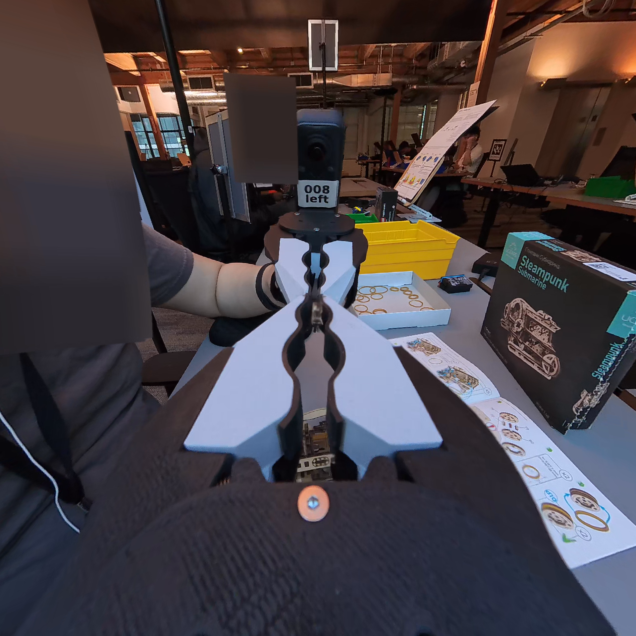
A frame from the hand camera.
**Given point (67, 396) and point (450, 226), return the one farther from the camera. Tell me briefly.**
Point (450, 226) is further.

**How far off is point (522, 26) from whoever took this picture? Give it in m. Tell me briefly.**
Maybe 4.40 m.

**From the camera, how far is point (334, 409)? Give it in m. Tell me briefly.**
Close to 0.07 m.

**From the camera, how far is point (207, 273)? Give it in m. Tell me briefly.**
The camera is 0.47 m from point (207, 273).

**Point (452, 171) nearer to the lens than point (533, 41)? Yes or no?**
yes

